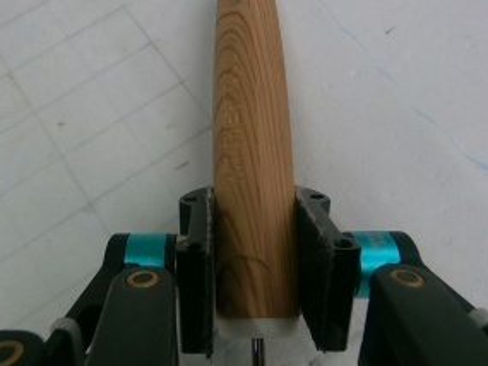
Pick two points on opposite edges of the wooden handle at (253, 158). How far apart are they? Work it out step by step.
True size ≈ 1.8 cm
Edge pixels: (214, 160), (291, 157)
Size in the image = √((291 − 214)² + (160 − 157)²) = 77 px
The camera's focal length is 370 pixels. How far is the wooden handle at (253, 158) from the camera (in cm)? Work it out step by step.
Depth = focal length × true size / size in the image = 370 × 1.8 / 77 = 8.6 cm
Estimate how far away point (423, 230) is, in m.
0.113
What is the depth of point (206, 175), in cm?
12.0
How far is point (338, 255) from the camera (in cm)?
6.7
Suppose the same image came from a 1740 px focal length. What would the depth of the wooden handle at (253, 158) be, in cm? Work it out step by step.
Depth = focal length × true size / size in the image = 1740 × 1.8 / 77 = 40.7 cm
